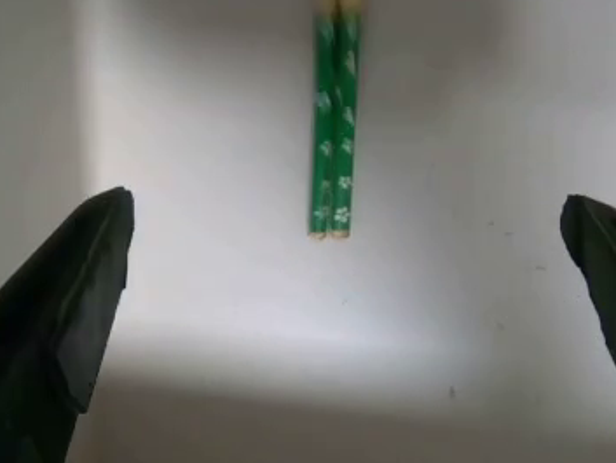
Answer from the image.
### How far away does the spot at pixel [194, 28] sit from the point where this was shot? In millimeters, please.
194 mm.

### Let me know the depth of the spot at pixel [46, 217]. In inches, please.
8 in from the camera.

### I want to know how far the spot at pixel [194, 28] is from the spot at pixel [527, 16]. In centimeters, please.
Roughly 11 cm.

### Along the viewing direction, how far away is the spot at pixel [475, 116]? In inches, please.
8 in or so.

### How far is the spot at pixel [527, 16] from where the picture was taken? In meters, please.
0.18 m or so.

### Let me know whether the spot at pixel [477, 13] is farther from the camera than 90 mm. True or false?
true

